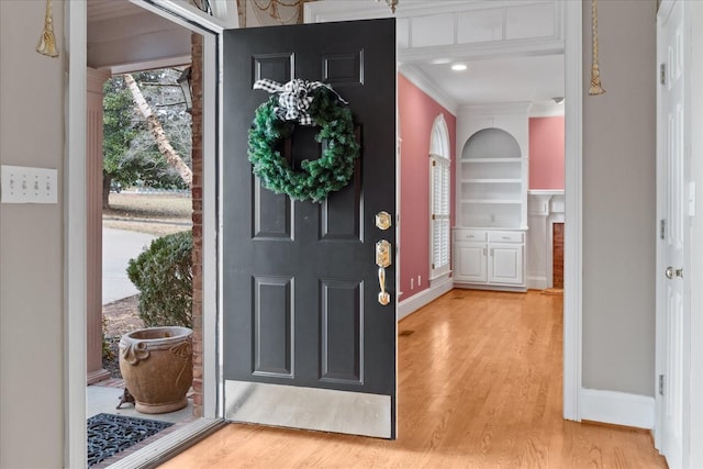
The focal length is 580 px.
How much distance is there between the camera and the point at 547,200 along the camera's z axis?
8.83 metres

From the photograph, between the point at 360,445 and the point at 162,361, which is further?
the point at 162,361

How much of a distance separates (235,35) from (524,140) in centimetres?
650

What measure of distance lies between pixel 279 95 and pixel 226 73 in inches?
15.2

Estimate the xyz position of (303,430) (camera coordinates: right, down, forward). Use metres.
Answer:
(-0.25, 1.04, 3.07)

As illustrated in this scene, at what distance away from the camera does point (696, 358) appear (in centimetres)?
201

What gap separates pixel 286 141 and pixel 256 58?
0.49 metres

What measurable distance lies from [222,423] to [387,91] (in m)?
1.98

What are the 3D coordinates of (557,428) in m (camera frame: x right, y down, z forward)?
(1.11, 1.04, 3.11)

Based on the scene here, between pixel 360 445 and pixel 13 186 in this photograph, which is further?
pixel 360 445

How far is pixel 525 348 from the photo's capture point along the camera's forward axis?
16.4 feet

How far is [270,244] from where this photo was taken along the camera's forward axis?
3.08 metres

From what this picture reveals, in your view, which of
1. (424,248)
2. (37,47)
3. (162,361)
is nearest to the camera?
(37,47)

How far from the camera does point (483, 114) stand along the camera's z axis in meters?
8.91

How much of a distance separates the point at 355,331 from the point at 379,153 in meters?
0.91

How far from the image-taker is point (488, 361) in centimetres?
459

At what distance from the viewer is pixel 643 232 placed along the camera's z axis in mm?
3082

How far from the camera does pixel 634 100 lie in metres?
3.07

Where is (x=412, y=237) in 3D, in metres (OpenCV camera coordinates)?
(0.72, 0.04, 6.87)

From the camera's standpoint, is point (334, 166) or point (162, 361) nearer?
point (334, 166)

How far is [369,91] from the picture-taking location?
2898 mm

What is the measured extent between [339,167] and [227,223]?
2.42 feet

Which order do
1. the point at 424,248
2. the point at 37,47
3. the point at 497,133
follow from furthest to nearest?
the point at 497,133
the point at 424,248
the point at 37,47
